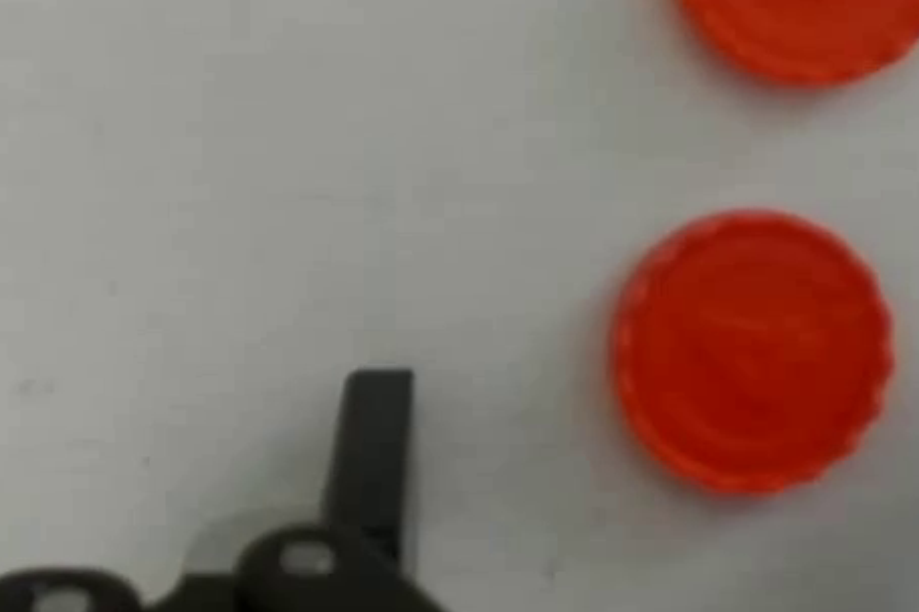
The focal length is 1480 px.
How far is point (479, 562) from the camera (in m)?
0.169
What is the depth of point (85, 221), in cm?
15.9
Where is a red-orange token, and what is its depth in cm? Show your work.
Location: (752, 318)
Edge pixels: (650, 452), (852, 251)
Span in pixels = sqrt((852 - 650)^2 + (452 - 251)^2) = 285 px
Physical span ≈ 3.2 cm
Depth = focal length * physical span / span in pixels = 1480 * 3.2 / 285 = 16.6 cm
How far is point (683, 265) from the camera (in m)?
0.163
